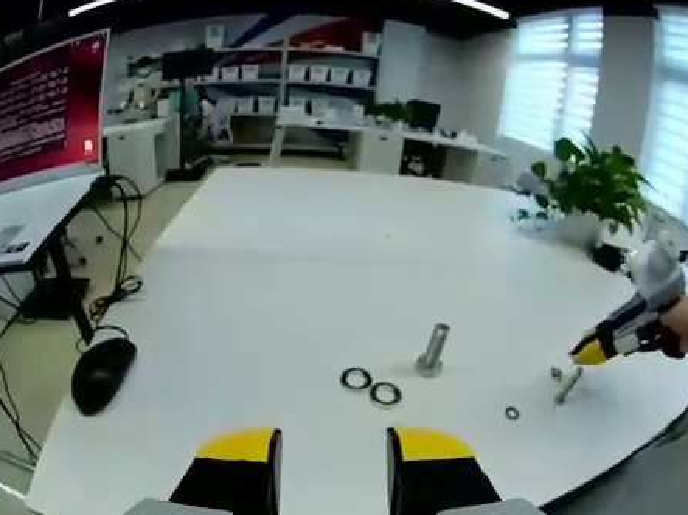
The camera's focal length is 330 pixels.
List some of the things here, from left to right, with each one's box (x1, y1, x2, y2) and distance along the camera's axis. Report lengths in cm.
- black computer mouse: [71, 337, 137, 416]; 29.1 cm
- computer monitor: [162, 48, 217, 79]; 293.0 cm
- green potted plant: [367, 101, 412, 127]; 297.0 cm
- computer monitor: [407, 99, 441, 132]; 321.9 cm
- metal bolt: [415, 323, 450, 378]; 37.6 cm

